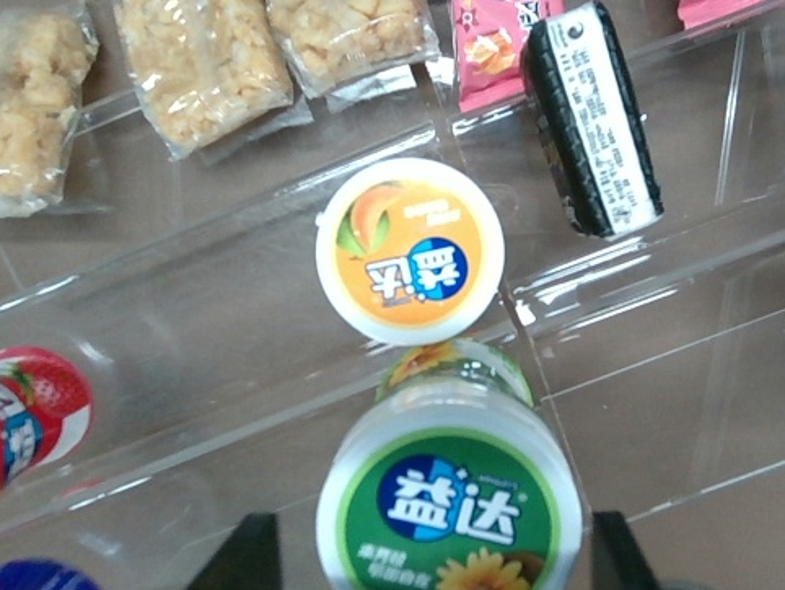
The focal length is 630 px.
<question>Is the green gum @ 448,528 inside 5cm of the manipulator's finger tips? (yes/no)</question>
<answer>yes</answer>
